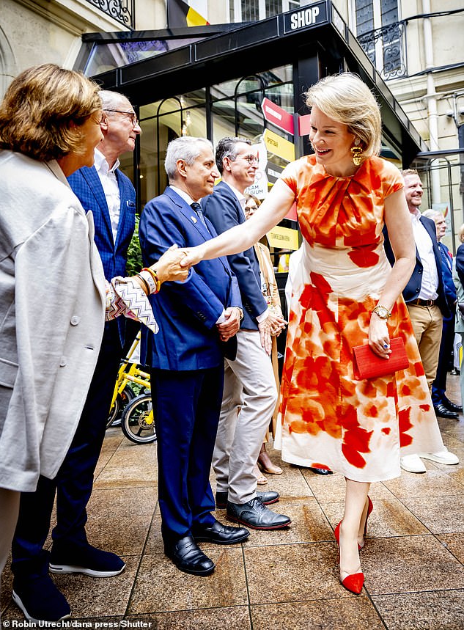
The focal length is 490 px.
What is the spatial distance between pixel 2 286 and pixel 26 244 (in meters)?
0.13

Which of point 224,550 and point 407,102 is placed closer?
point 224,550

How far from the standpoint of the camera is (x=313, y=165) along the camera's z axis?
2.15m

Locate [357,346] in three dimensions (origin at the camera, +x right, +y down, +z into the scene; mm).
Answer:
(534, 134, 2077)

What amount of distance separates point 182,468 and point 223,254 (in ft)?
3.28

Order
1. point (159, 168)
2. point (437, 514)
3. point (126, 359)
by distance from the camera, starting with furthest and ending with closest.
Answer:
point (159, 168)
point (126, 359)
point (437, 514)

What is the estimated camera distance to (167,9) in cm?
1010

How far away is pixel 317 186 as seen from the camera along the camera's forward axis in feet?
6.89

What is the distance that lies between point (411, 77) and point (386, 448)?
14337 millimetres

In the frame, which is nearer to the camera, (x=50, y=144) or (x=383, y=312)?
(x=50, y=144)

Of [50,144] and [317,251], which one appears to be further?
[317,251]

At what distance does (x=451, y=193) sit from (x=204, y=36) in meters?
8.38

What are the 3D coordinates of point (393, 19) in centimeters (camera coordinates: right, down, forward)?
(467, -856, 1412)

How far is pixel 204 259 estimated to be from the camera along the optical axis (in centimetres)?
210

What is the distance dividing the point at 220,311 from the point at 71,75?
3.86 feet

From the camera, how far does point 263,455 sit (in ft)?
11.9

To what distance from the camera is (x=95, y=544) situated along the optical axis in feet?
7.90

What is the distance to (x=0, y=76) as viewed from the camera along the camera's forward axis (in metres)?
7.63

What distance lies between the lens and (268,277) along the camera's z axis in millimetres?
3824

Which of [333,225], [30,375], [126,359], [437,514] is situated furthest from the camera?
[126,359]

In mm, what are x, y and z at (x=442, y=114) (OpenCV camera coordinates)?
(5835, -5552, 13516)

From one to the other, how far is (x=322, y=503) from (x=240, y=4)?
12947mm

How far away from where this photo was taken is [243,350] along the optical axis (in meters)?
2.75
